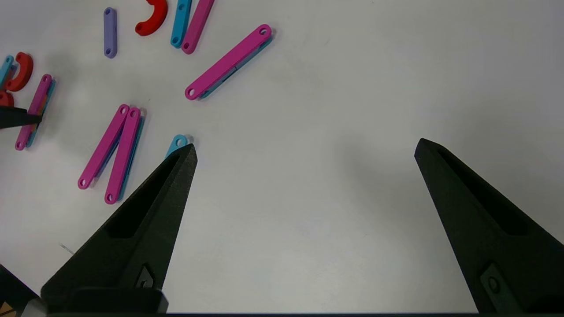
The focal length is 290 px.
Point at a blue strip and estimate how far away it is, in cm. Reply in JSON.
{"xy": [239, 65], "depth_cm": 34.6}
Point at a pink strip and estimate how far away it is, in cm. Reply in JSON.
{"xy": [255, 38], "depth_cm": 33.1}
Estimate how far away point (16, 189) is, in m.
0.45
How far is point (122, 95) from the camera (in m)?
0.41
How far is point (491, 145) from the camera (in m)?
0.25
